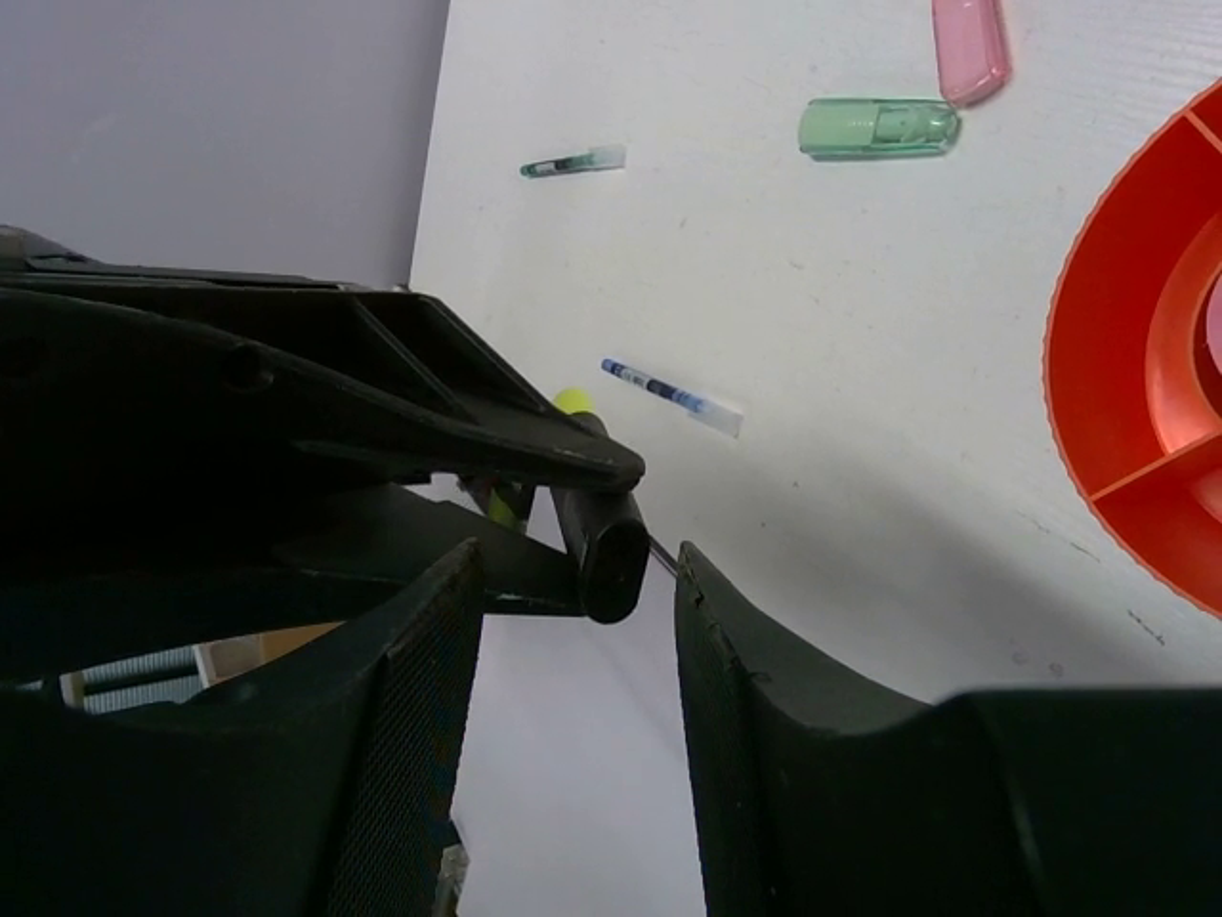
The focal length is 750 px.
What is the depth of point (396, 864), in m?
0.087
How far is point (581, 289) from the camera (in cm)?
58.7
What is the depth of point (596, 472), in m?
0.156
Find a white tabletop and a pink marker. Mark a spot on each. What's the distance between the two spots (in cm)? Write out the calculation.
White tabletop: at (860, 344), depth ~ 38.2 cm
Pink marker: at (969, 42), depth ~ 31.7 cm
Difference in the image plane ~ 12.2 cm
Depth difference = 38.2 - 31.7 = 6.5 cm
Distance = sqrt(difference in the image plane**2 + depth difference**2) = sqrt(12.2**2 + 6.5**2) = 13.8 cm
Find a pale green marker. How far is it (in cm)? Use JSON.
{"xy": [879, 128], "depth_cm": 35.3}
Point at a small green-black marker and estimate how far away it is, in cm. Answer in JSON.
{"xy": [573, 165], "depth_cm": 58.1}
